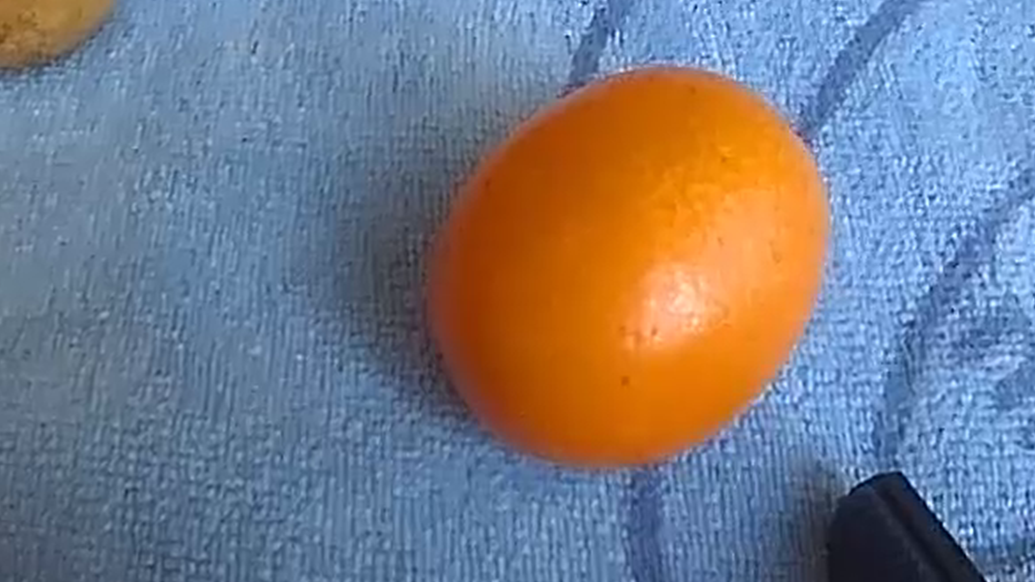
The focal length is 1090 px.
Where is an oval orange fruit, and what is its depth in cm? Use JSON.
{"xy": [634, 253], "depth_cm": 9.4}
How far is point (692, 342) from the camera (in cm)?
9.4
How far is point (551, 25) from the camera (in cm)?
15.0
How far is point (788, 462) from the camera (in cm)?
11.1
